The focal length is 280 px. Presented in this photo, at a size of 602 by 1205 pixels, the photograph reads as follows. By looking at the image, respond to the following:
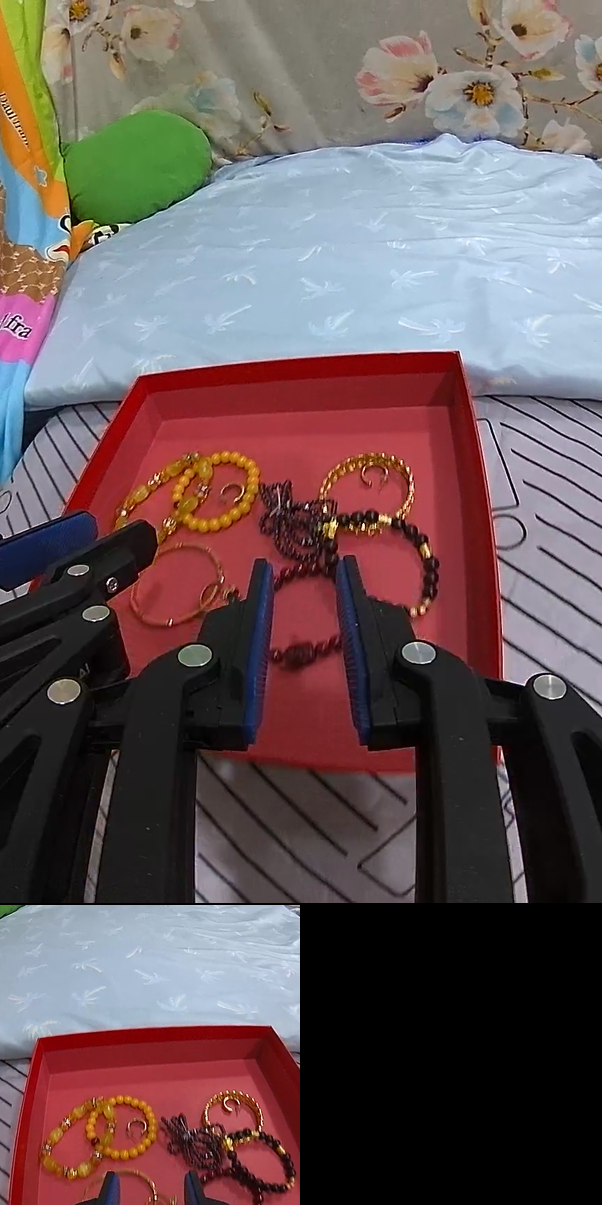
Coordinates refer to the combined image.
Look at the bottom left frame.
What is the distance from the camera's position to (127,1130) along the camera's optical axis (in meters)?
0.237

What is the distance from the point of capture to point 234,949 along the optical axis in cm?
48.0

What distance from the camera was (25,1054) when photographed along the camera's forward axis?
28.3 cm

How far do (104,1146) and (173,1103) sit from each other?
79 millimetres

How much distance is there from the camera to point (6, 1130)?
23.3 centimetres

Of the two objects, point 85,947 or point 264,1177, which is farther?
point 85,947

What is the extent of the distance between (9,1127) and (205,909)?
2.377 feet

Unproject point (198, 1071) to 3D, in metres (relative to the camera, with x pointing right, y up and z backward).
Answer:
(0.050, -0.017, -0.292)

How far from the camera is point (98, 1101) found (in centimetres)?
24.6

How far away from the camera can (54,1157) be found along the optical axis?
0.214 meters

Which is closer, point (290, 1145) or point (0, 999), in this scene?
point (290, 1145)

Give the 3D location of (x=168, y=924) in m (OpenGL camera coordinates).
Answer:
(0.038, 0.285, -0.567)

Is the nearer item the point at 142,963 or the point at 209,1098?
the point at 209,1098

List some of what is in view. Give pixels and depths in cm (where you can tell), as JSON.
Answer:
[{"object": "small ring", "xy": [135, 1126]}, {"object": "gold chain bracelet", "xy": [236, 1104]}, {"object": "light blue quilt", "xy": [173, 966], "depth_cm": 40.2}, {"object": "red tray", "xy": [21, 1137], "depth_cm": 18.1}]

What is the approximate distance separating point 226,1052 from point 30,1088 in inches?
7.90

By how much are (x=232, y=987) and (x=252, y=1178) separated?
0.848 feet

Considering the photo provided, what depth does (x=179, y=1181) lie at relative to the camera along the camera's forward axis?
0.668 feet

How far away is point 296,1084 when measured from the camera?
0.238 metres
